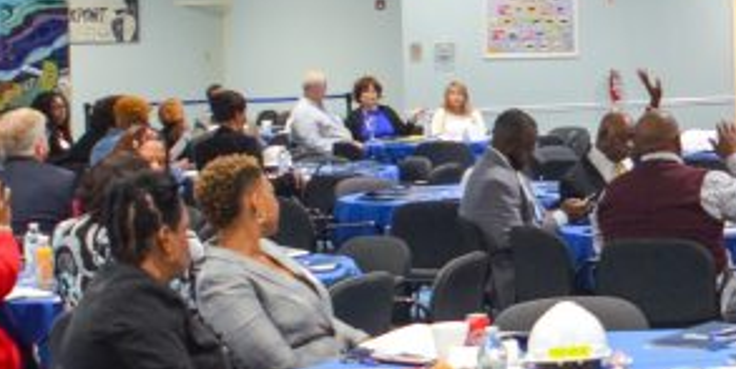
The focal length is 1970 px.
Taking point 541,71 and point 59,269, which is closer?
point 59,269

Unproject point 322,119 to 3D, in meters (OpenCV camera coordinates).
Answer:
(-0.35, -0.50, 15.28)

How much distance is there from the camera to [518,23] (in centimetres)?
1949

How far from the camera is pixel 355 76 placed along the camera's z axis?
19250 mm

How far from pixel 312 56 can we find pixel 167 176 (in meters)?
14.7

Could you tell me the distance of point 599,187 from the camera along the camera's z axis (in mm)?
10924

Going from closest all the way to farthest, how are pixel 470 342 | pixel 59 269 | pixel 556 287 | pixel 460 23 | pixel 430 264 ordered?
pixel 470 342
pixel 59 269
pixel 556 287
pixel 430 264
pixel 460 23

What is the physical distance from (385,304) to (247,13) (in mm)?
14253

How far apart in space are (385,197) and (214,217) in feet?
18.6

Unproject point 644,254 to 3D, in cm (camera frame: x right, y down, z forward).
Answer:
(101, 26, 717)

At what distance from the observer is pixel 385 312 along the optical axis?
6.38m

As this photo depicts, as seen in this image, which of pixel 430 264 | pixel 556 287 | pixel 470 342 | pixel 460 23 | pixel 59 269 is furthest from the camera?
pixel 460 23

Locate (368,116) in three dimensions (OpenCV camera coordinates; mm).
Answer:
(1, -547, 16008)

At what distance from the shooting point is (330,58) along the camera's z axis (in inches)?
767

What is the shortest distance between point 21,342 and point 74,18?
43.6 ft

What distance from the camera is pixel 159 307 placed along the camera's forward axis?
4.64 m

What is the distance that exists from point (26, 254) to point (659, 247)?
2450 mm

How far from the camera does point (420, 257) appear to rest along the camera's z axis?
9.45 m

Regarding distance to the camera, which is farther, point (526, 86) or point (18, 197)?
point (526, 86)

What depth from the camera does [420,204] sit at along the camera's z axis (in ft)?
30.9

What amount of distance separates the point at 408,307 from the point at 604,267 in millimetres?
1207

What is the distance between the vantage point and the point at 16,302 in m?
6.78

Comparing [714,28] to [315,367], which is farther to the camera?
[714,28]
